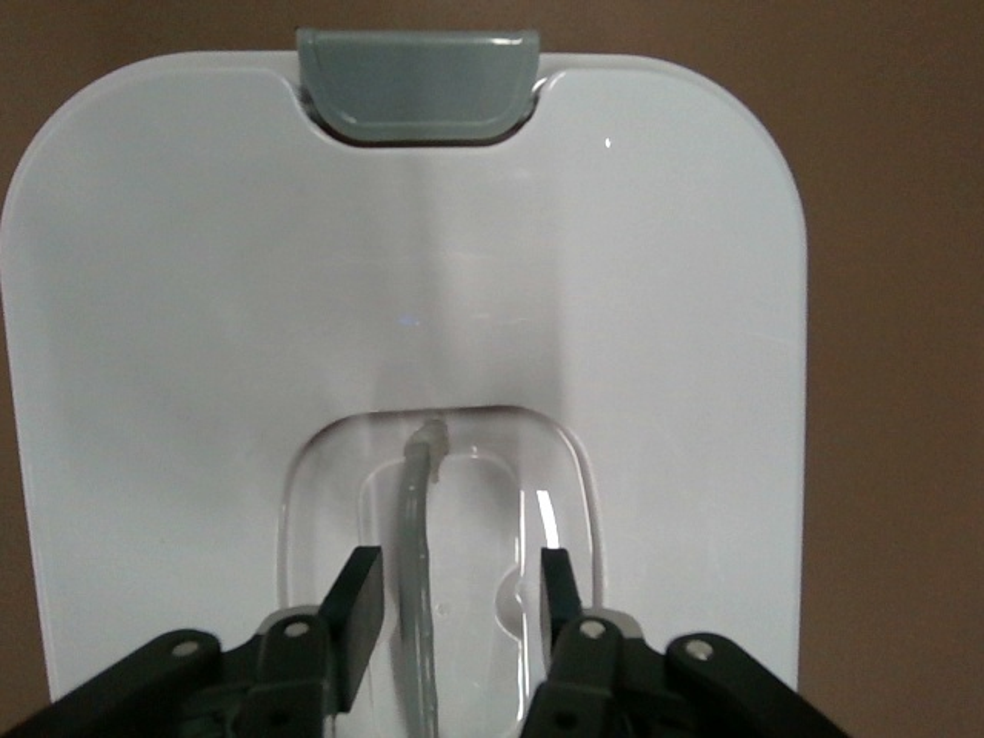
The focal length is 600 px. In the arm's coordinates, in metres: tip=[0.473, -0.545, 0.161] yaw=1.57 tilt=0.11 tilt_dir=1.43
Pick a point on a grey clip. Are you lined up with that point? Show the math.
Grey clip: pixel (377, 85)
Going straight down, the gripper lands at: (457, 579)
Gap right in the image ≈ -0.017 m
Gap up in the image ≈ 0.139 m
Image right, in the arm's axes = (cos(yaw), sin(yaw)) = (cos(1.57), sin(1.57)) = (0.001, 1.000)
Image up, in the arm's axes = (-sin(yaw), cos(yaw)) = (-1.000, 0.001)
Move = gap right × image right + gap up × image up = -0.017 × (0.001, 1.000) + 0.139 × (-1.000, 0.001) = (-0.139, -0.017) m
New position = tip + move = (0.473, -0.545) + (-0.139, -0.017) = (0.334, -0.562) m
Distance to move = √((-0.139)² + (-0.017)²) = 0.140 m
Lined up (within 0.02 m)? 0.140 ≥ 0.02, so no
